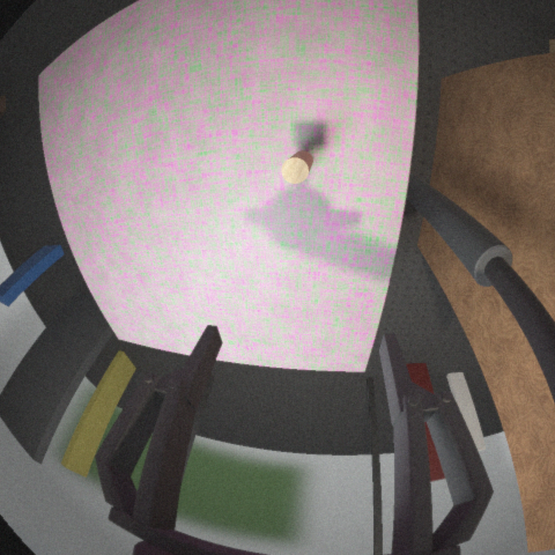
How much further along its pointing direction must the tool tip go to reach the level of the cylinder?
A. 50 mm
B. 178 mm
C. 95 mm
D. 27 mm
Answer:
B.
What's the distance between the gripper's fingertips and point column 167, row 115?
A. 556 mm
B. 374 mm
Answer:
B.
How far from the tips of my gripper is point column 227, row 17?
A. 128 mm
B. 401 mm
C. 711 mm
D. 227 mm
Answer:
B.
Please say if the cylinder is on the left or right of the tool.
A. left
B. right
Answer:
A.
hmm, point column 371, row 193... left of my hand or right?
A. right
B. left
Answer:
A.
